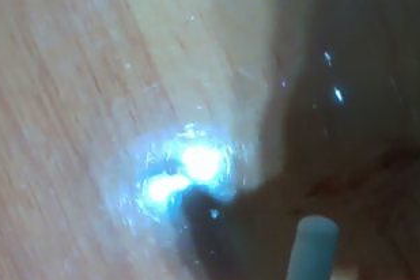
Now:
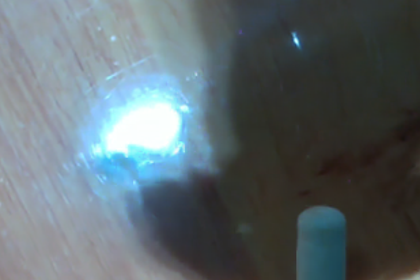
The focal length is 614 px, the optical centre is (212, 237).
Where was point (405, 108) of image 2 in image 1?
[390, 137]
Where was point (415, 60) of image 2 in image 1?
[399, 94]
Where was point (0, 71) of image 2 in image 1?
[29, 90]
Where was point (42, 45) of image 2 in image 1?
[66, 69]
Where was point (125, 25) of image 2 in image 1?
[139, 54]
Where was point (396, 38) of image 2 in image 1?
[381, 74]
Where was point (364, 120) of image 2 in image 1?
[352, 146]
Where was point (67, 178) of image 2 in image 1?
[81, 187]
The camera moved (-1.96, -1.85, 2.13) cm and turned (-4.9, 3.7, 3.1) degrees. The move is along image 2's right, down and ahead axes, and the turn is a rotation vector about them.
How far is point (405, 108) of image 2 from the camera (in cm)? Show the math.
Same point in image 1: (390, 137)
Lens distortion: small
With the camera's turn undone = (390, 137) rotated by (4.9, -3.7, -3.1) degrees = (344, 76)
Parallax in x = 344 - 405 = -61 px
Pixels from centre = 344 - 212 = 132 px
Depth = (focal length · move right - pixels from centre · move ahead) / parallax = (614 · (-1.96) - 132 · 2.13) / (-61) = (-1203.44 - 281.16) / (-61) = -1484.6 / (-61) = 24.3 cm
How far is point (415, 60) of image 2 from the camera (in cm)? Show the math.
Same point in image 1: (399, 94)
Lens distortion: small
With the camera's turn undone = (399, 94) rotated by (4.9, -3.7, -3.1) degrees = (351, 31)
Parallax in x = 351 - 415 = -64 px
Pixels from centre = 351 - 212 = 139 px
Depth = (focal length · move right - pixels from centre · move ahead) / parallax = (614 · (-1.96) - 139 · 2.13) / (-64) = (-1203.44 - 296.07) / (-64) = -1499.51 / (-64) = 23.4 cm
